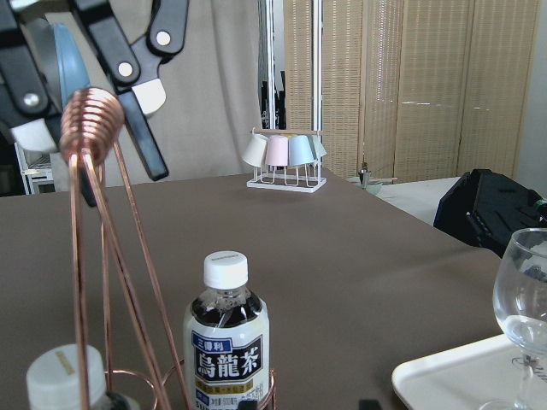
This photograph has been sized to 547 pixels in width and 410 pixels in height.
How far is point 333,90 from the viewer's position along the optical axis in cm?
188.9

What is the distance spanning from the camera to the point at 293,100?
1.98m

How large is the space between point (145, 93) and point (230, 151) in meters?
1.83

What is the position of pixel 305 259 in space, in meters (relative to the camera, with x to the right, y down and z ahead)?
(0.059, 0.106, 0.754)

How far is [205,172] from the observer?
6.515 feet

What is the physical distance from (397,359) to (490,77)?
7.299ft

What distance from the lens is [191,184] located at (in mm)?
1317

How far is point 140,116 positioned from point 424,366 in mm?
438

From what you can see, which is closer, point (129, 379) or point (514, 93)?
point (129, 379)

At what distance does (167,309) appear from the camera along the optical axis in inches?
23.94

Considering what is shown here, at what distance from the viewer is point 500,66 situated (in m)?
2.21

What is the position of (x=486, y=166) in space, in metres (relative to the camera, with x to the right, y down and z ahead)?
(1.271, -0.226, 2.367)

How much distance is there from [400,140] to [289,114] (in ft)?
2.24

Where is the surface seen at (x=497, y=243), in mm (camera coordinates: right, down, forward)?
(452, 80, 802)

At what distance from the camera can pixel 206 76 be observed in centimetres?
186.8

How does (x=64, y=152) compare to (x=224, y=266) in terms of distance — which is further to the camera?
(x=224, y=266)

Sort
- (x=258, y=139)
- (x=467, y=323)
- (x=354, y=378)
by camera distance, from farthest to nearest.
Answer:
(x=258, y=139) → (x=467, y=323) → (x=354, y=378)

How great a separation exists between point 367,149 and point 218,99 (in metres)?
0.78

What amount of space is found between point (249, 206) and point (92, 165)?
3.099 ft

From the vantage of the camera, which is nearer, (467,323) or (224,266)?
(224,266)

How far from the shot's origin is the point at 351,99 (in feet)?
6.17

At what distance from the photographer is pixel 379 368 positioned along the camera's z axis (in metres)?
0.47

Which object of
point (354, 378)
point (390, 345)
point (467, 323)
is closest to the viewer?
point (354, 378)
